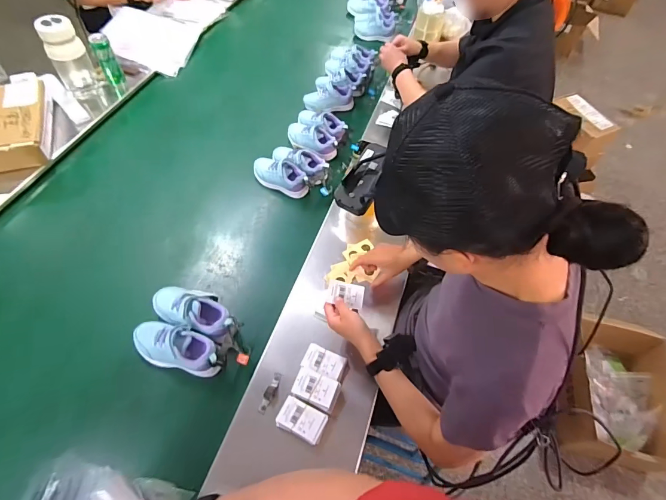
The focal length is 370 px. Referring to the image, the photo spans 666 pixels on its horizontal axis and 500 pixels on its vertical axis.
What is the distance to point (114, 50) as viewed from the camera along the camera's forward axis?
1.14 m

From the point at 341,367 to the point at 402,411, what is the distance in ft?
0.50

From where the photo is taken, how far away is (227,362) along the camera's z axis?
736 mm

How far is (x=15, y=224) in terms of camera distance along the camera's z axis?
838 millimetres

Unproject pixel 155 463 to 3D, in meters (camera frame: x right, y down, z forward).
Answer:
(-0.338, 0.408, 0.698)

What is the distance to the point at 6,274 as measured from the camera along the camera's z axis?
0.77m

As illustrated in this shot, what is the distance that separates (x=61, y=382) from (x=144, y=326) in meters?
0.22

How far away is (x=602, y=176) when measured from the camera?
5.644 ft

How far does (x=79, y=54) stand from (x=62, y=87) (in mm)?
115

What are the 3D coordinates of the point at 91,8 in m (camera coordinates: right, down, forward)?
(-0.936, -0.938, 1.420)

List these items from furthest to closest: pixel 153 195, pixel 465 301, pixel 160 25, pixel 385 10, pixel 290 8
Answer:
pixel 290 8, pixel 385 10, pixel 160 25, pixel 153 195, pixel 465 301

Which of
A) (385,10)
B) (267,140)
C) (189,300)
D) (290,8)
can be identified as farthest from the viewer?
(290,8)

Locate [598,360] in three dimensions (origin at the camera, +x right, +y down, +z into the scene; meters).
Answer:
(0.981, 0.409, 1.350)

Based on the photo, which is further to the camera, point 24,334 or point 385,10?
point 385,10

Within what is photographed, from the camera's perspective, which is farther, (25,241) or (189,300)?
(25,241)

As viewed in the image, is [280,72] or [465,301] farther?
[280,72]

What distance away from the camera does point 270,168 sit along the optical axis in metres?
0.98

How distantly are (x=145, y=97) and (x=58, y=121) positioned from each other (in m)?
0.26

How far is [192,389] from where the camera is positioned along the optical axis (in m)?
0.73

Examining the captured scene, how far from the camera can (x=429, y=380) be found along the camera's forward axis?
2.248ft

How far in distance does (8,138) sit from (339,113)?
0.89 meters

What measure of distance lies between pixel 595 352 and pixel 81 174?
180.6 centimetres

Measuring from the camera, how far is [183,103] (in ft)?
3.84
